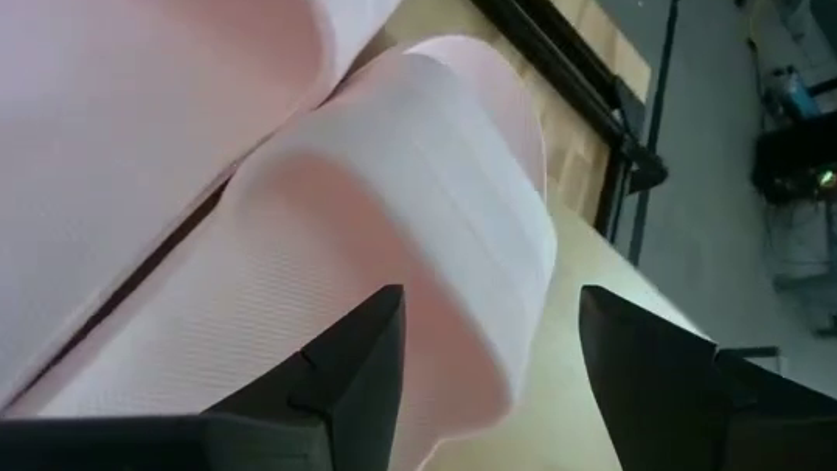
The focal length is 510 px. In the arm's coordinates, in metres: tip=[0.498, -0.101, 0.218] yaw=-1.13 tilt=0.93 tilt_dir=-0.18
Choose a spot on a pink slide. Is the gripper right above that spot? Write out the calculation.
Pink slide: at (385, 196)
Spot straight below the gripper: (413, 325)
Error right in the picture: about -0.019 m
Error up in the picture: about 0.028 m
Picture right, in the arm's axes = (cos(yaw), sin(yaw)) = (cos(-1.13), sin(-1.13)) = (0.427, -0.904)
Picture up, in the arm's axes = (-sin(yaw), cos(yaw)) = (0.904, 0.427)
Move = error right * picture right + error up * picture up = -0.019 * (0.427, -0.904) + 0.028 * (0.904, 0.427) = (0.017, 0.029) m
New position = tip + move = (0.498, -0.101) + (0.017, 0.029) = (0.515, -0.072) m
Length of the move = sqrt(0.017^2 + 0.029^2) = 0.034 m
Lined up (within 0.02 m)? 0.034 >= 0.02, so no
